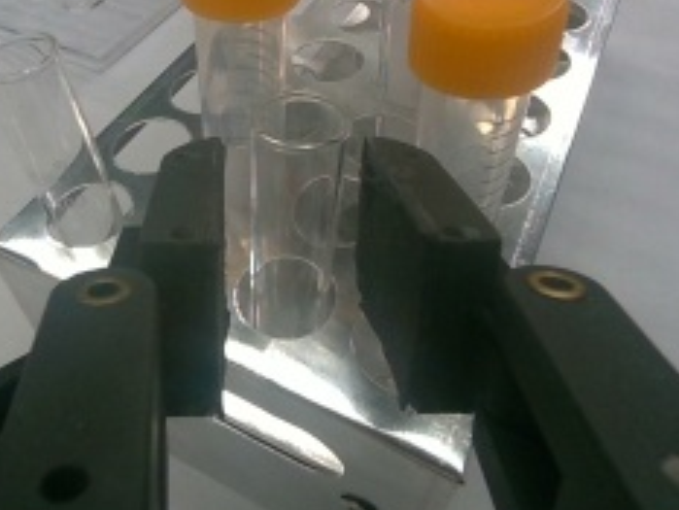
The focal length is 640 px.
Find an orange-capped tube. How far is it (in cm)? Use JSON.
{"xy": [491, 16], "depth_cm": 8.4}
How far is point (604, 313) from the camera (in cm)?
6.7
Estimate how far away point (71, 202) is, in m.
0.13
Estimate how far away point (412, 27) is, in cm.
9.2
